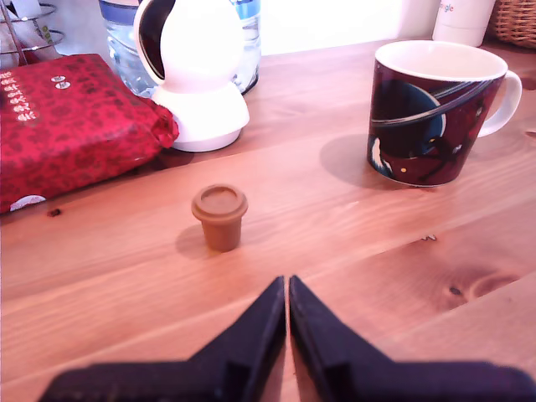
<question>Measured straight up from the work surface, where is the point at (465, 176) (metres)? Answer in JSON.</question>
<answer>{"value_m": 0.000}</answer>
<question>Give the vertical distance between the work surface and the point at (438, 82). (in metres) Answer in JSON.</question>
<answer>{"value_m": 0.075}</answer>
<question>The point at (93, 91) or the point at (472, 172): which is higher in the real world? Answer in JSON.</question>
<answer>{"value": "point at (93, 91)"}</answer>
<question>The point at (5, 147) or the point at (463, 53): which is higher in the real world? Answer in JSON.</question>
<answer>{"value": "point at (463, 53)"}</answer>
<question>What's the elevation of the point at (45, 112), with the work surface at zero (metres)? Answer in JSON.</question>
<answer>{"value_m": 0.048}</answer>
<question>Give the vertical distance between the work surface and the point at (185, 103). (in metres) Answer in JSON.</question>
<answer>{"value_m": 0.040}</answer>
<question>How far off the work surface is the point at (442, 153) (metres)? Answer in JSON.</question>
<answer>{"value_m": 0.028}</answer>
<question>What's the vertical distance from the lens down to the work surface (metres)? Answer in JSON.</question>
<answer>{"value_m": 0.155}</answer>
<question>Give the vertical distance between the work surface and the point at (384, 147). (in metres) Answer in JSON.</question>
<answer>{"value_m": 0.023}</answer>
